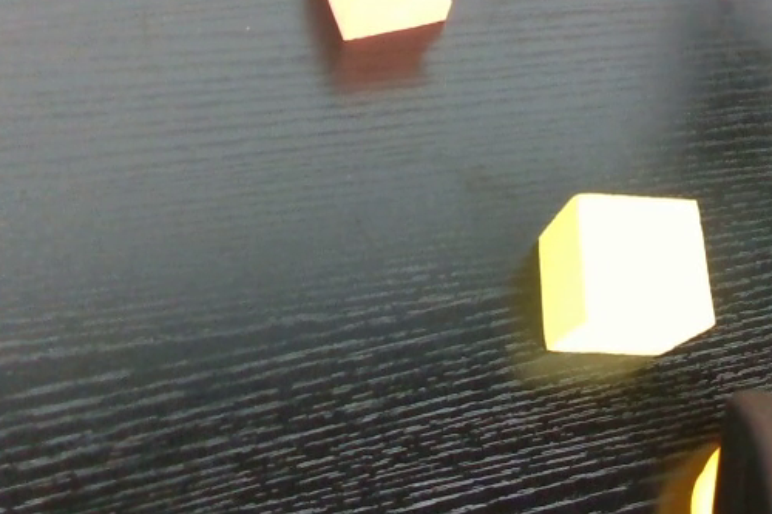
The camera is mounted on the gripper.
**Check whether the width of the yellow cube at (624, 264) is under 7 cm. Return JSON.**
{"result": true}

